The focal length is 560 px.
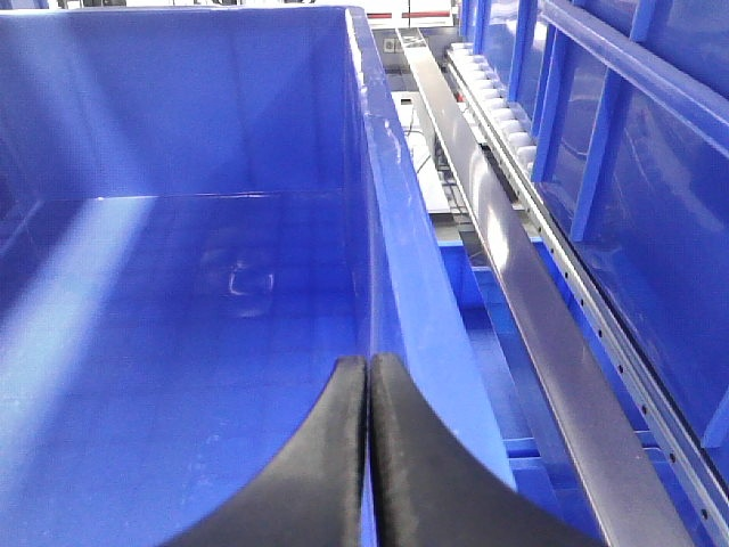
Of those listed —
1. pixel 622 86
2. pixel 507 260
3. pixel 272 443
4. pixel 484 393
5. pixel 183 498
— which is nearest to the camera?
pixel 484 393

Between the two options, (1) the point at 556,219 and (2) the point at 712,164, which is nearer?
(2) the point at 712,164

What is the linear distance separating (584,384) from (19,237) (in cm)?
45.8

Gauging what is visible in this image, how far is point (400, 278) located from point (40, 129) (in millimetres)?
449

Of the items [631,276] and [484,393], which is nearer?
[484,393]

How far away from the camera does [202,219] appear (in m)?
0.508

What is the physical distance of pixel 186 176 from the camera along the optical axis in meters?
0.529

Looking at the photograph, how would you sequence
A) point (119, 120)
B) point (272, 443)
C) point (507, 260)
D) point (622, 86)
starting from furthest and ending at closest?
1. point (119, 120)
2. point (507, 260)
3. point (622, 86)
4. point (272, 443)

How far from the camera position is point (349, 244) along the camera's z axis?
44.0 cm

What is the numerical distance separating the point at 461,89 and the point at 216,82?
18.03 inches

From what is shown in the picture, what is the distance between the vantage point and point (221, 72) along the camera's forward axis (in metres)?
0.475

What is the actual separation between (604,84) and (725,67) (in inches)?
4.30

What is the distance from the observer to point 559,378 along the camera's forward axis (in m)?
0.330

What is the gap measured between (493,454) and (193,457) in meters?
0.232

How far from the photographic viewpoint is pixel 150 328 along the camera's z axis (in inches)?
15.48

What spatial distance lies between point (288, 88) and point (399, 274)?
0.353 metres

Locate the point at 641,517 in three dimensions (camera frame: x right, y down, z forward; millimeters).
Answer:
(127, 119, 259)

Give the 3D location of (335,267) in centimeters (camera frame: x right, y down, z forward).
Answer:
(-2.2, 0.8, 44.9)

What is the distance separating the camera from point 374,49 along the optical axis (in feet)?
1.218

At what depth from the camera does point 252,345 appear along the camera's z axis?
1.245ft

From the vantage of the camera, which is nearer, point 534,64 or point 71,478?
point 71,478

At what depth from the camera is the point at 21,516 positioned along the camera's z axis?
281 millimetres

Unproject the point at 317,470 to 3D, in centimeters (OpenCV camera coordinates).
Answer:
(-0.6, 2.8, 7.5)
